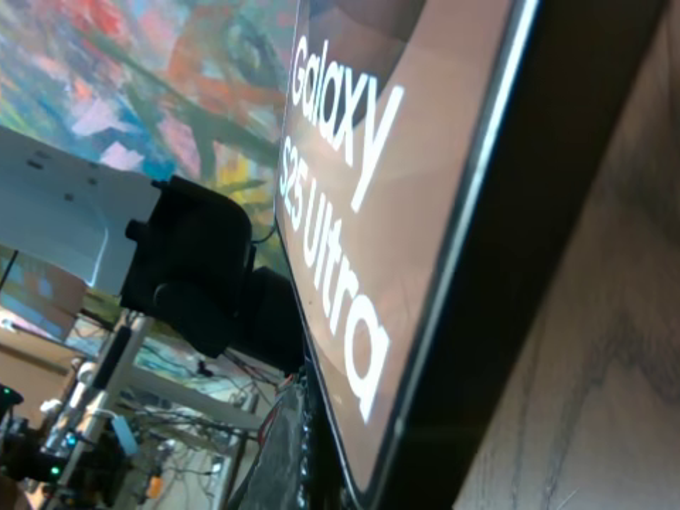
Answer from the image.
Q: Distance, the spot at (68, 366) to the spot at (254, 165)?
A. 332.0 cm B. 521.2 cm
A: A
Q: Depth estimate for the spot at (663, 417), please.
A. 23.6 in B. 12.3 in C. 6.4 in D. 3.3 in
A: C
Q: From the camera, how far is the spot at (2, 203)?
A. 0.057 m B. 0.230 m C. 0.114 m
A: B
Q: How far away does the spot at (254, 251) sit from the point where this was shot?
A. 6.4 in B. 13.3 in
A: B
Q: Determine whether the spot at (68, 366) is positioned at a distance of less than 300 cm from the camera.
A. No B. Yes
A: A
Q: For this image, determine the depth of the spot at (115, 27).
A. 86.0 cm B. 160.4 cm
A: A
